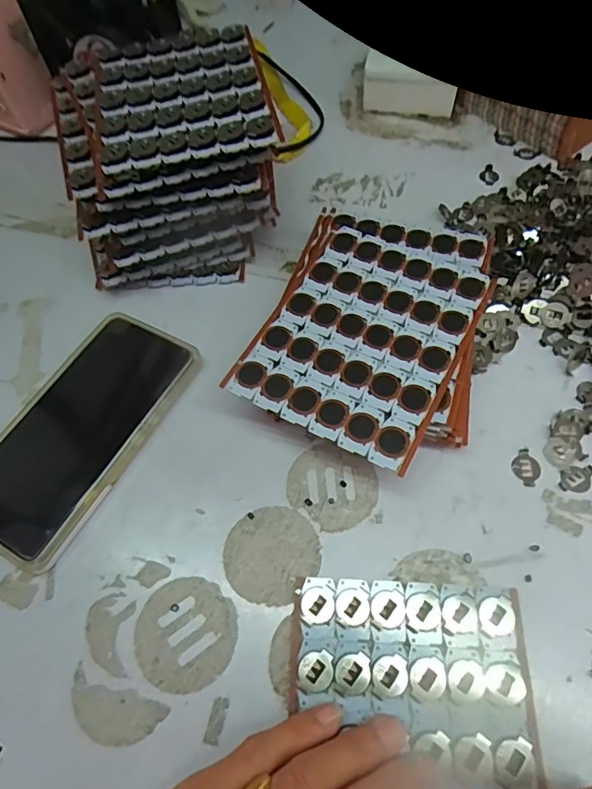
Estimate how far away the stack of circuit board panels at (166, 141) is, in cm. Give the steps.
Edge pixels: (182, 31), (182, 285)
Actual size: about 19.4 cm
Size in the image = 285 - 31 = 254 px
Focal length: about 480 px
Depth = focal length * actual size / size in the image = 480 * 19.4 / 254 = 36.7 cm
